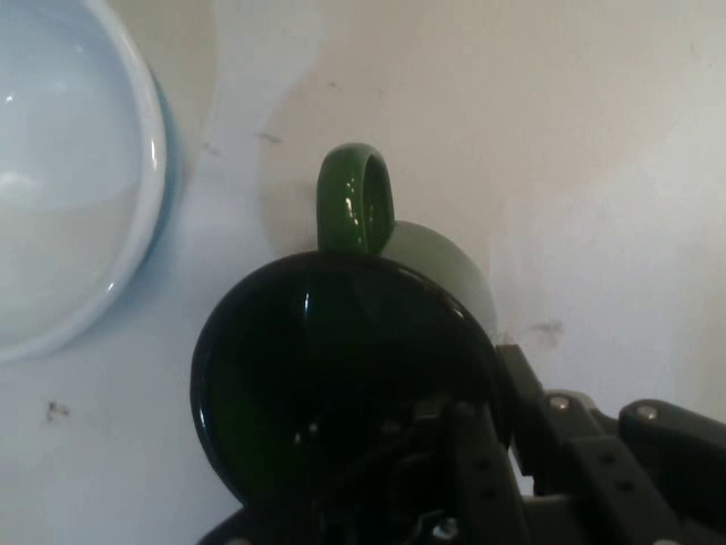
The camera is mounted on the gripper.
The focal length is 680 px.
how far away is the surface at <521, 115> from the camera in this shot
Approximately 27.5 cm
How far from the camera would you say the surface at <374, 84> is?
Approximately 28.3 cm
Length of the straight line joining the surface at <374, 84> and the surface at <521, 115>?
Approximately 6.1 cm
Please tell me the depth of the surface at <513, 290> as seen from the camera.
Approximately 28.0 cm
